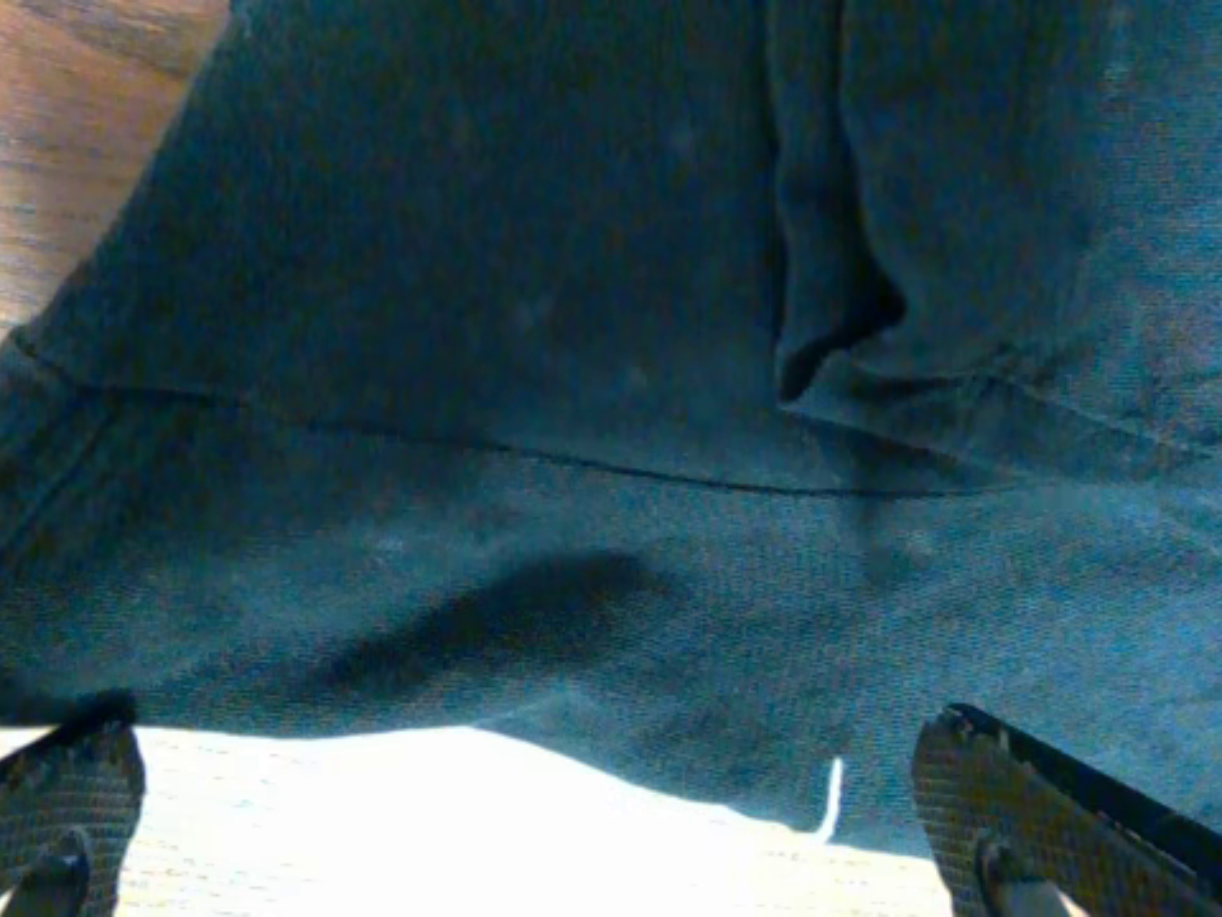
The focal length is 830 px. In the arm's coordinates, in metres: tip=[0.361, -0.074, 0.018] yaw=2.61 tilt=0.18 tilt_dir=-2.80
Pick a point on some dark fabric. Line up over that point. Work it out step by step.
Dark fabric: at (663, 390)
Spot straight below the gripper: (503, 639)
Error right in the picture ~ 0.022 m
Error up in the picture ~ 0.036 m
Picture right, in the arm's axes = (cos(yaw), sin(yaw)) = (cos(2.61), sin(2.61)) = (-0.862, 0.507)
Picture up, in the arm's axes = (-sin(yaw), cos(yaw)) = (-0.507, -0.862)
Move = error right * picture right + error up * picture up = 0.022 * (-0.862, 0.507) + 0.036 * (-0.507, -0.862) = (-0.037, -0.020) m
Goal = tip + move = (0.361, -0.074) + (-0.037, -0.020) = (0.324, -0.094) m
Distance to move = sqrt((-0.037)**2 + (-0.020)**2) = 0.042 m
Lined up before the move (within 0.02 m)? 0.042 >= 0.02, so no
